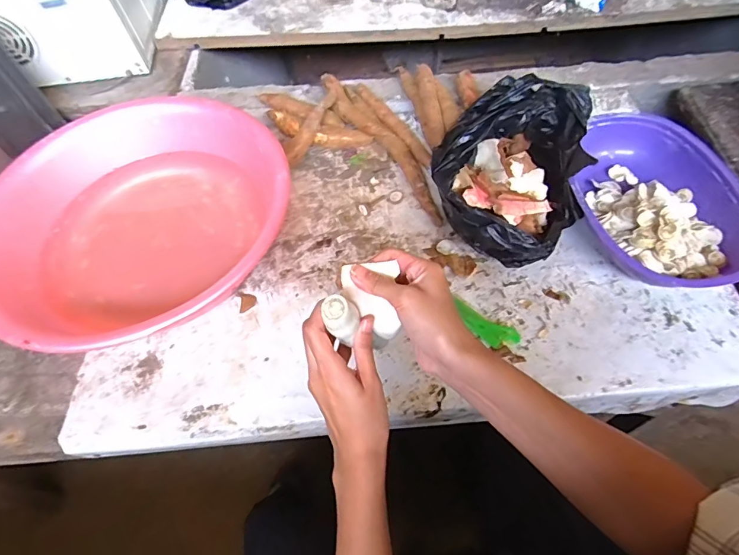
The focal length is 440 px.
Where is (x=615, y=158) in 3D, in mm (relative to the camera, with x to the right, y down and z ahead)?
(393, -191, 690)

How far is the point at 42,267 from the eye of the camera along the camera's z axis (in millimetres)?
642

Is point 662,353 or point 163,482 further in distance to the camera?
point 163,482

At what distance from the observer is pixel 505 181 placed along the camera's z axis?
0.624 meters

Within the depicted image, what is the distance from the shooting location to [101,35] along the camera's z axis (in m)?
0.782

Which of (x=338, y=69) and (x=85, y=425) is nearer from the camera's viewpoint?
(x=85, y=425)

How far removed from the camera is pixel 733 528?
0.859ft

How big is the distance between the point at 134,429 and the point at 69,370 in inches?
5.21

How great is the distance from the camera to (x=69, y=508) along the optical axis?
41.62 inches

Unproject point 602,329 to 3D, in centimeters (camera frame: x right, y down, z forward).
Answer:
(30.4, 6.6, 57.0)

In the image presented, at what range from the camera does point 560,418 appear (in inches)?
12.38

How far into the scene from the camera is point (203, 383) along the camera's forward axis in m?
0.572

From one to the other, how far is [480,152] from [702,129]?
386 millimetres

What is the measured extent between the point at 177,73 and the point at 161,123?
24.1 cm

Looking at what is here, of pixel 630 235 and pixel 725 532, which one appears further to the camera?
pixel 630 235

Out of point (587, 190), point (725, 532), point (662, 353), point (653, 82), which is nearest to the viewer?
point (725, 532)

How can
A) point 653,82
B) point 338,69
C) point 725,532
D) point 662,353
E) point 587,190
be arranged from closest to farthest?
point 725,532 < point 662,353 < point 587,190 < point 653,82 < point 338,69

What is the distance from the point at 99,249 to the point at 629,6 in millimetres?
1072

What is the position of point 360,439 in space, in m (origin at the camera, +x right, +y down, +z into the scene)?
(-0.006, 0.126, 0.351)

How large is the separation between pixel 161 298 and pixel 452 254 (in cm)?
42.7

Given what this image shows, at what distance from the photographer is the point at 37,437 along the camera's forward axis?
0.564 metres

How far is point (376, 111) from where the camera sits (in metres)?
0.770

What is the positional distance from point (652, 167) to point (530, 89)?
22.1 centimetres
